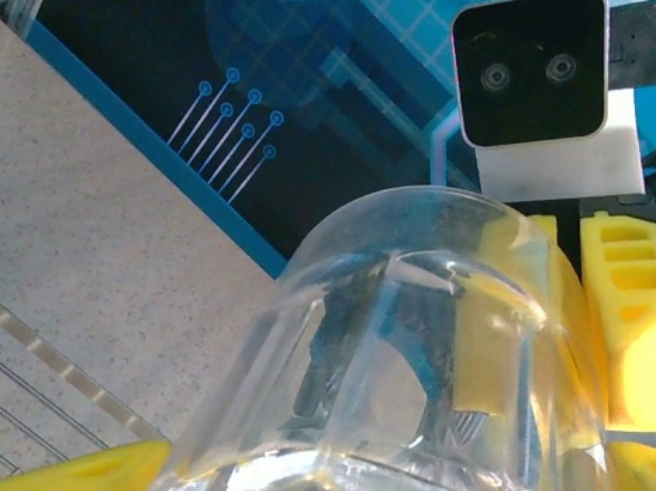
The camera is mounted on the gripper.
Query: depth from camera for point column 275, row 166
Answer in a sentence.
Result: From the lens, point column 275, row 166 is about 70.1 cm away.
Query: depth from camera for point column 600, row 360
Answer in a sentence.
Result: From the lens, point column 600, row 360 is about 9.6 cm away.
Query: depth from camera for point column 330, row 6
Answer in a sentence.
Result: From the lens, point column 330, row 6 is about 61.0 cm away.
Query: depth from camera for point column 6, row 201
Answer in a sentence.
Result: From the lens, point column 6, row 201 is about 51.2 cm away.
